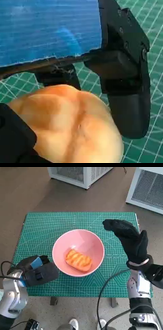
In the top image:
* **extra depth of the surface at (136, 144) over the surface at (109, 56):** 6.2 cm.
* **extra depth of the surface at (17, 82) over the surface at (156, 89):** 3.5 cm.
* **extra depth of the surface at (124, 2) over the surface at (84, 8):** 19.7 cm.
